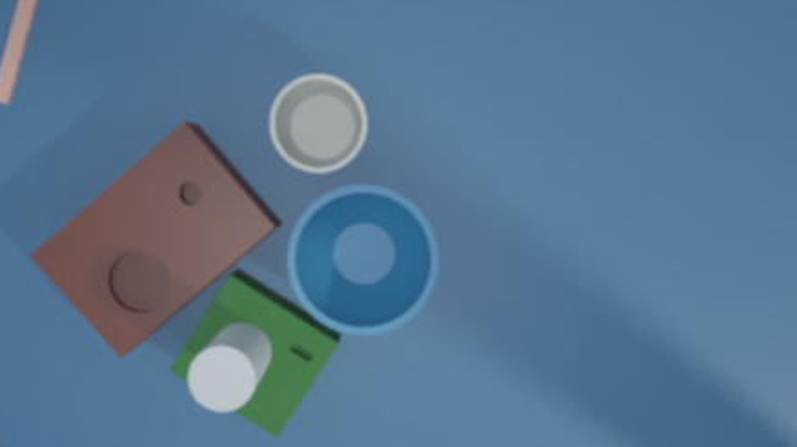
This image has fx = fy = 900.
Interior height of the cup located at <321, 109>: 3.6 cm
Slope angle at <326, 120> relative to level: 0 deg
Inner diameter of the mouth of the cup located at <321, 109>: 4.6 cm
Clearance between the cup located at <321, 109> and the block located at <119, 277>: 2.8 cm
